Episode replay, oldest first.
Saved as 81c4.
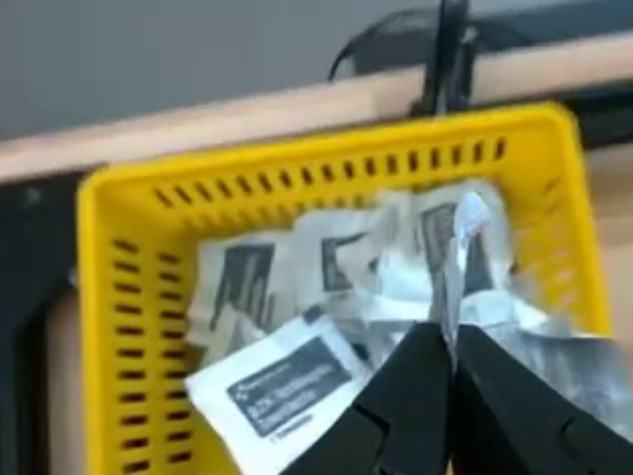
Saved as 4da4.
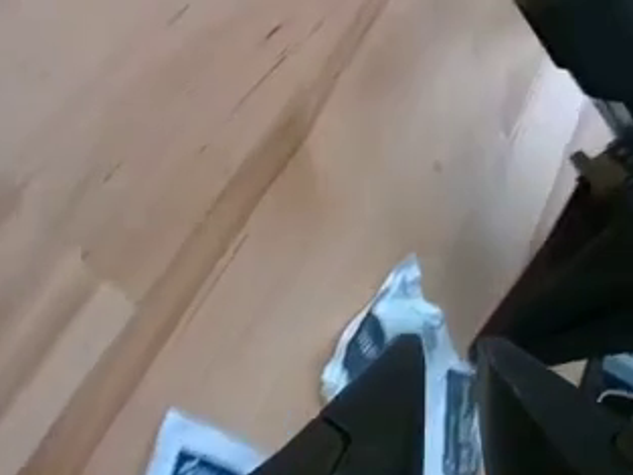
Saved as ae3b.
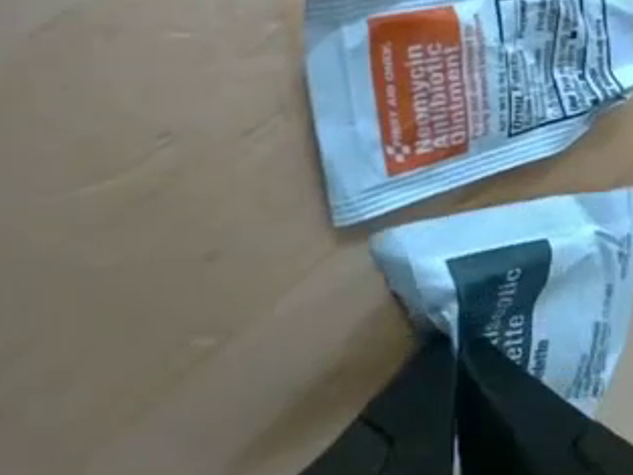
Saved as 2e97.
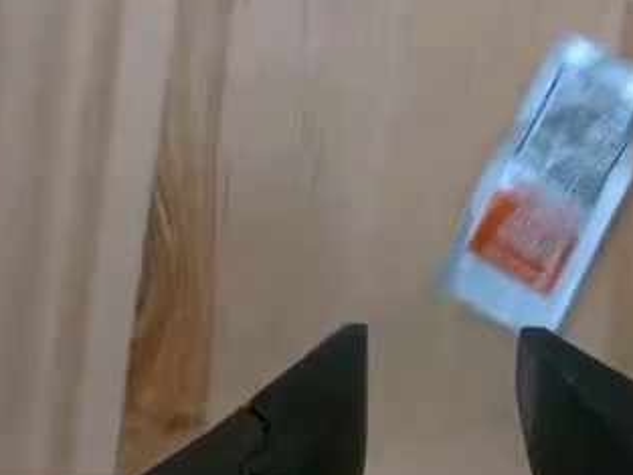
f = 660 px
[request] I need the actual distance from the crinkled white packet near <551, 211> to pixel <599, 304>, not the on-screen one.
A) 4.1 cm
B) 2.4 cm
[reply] B
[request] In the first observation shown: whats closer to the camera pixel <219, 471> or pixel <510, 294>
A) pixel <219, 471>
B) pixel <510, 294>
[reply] B
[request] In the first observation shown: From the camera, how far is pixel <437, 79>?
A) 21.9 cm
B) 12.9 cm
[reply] A
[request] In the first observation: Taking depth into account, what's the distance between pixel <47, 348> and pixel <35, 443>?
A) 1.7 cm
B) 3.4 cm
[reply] B
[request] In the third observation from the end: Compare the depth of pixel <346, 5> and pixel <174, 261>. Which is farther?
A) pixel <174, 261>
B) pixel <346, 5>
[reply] B
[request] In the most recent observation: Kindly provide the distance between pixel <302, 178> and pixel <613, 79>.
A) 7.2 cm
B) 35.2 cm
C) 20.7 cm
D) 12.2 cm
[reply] A
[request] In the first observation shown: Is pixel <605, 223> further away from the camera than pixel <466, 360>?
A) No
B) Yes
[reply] B
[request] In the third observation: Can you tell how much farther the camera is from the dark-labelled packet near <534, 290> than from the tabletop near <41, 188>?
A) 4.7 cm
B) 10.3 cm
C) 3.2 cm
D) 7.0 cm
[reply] C
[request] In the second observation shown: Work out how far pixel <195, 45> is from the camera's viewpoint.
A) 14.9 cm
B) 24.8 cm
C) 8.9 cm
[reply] A
